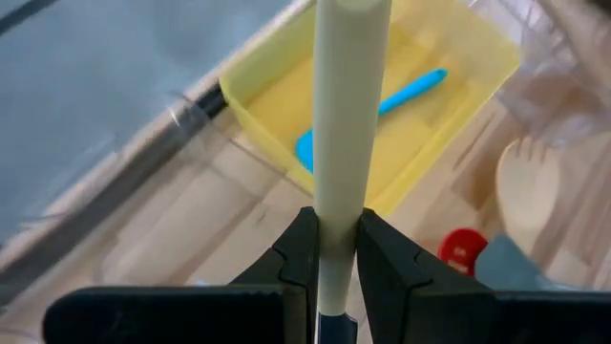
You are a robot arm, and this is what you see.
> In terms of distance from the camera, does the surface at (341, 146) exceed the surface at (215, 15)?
No.
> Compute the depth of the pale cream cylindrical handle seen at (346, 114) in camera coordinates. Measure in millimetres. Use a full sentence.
The pale cream cylindrical handle seen at (346, 114) has a depth from the camera of 80 millimetres.
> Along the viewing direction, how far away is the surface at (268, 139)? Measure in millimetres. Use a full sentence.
The surface at (268, 139) sits 281 millimetres from the camera.
